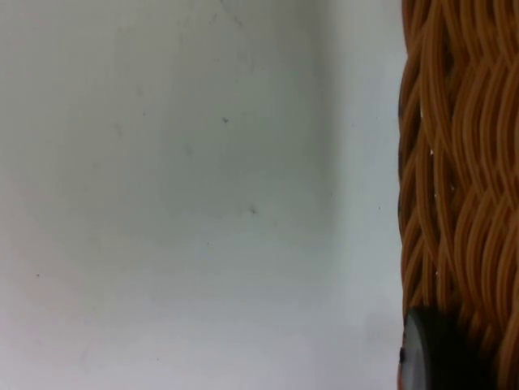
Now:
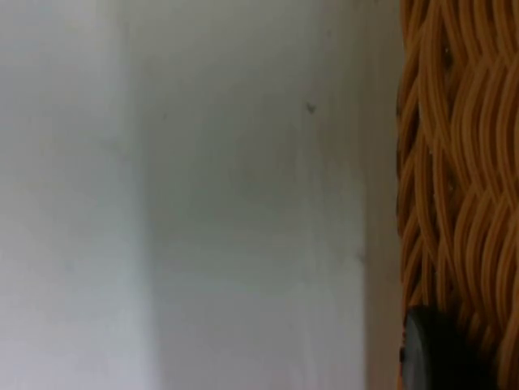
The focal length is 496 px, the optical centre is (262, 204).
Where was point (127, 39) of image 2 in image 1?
[128, 74]
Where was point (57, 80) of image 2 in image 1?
[91, 90]
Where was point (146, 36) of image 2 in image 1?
[138, 73]
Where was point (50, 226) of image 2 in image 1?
[79, 165]
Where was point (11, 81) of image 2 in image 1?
[68, 89]
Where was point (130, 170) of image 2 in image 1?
[124, 141]
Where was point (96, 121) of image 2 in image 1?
[108, 114]
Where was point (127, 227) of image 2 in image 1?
[120, 172]
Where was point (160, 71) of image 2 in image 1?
[144, 92]
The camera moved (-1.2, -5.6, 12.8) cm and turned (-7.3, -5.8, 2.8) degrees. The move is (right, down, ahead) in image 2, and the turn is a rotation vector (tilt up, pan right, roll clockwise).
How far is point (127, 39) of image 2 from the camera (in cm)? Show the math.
Match in image 1: (128, 74)
Lens distortion: small
Without the rotation = (128, 74) rotated by (7.3, 5.8, -2.8) degrees = (168, 13)
Parallax in x = 168 - 127 = 41 px
Pixels from centre = 168 - 262 = -94 px
Depth = (focal length · move right - pixels from centre · move ahead) / parallax = (496 · (-1.2) - (-94) · 12.8) / 41 = (-595.2 - (-1203.2)) / 41 = 608 / 41 = 14.8 cm
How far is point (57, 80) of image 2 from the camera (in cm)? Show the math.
Match in image 1: (91, 90)
Lens distortion: small
Without the rotation = (91, 90) rotated by (7.3, 5.8, -2.8) degrees = (133, 33)
Parallax in x = 133 - 57 = 76 px
Pixels from centre = 133 - 262 = -129 px
Depth = (focal length · move right - pixels from centre · move ahead) / parallax = (496 · (-1.2) - (-129) · 12.8) / 76 = (-595.2 - (-1651.2)) / 76 = 1056 / 76 = 13.9 cm
